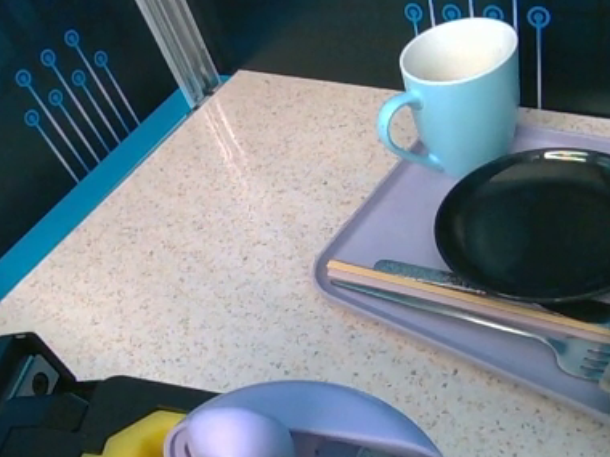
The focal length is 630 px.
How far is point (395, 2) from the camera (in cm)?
56.5
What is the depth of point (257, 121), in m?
0.690
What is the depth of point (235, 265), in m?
0.551
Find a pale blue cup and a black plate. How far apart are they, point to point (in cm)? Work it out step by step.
Pale blue cup: at (456, 98), depth ~ 44.8 cm
Black plate: at (546, 225), depth ~ 44.3 cm
Offset in the image plane ~ 11.0 cm
Depth offset = 44.8 - 44.3 = 0.5 cm
Distance = sqrt(offset in the image plane**2 + depth offset**2) = sqrt(11.0**2 + 0.5**2) = 11.0 cm
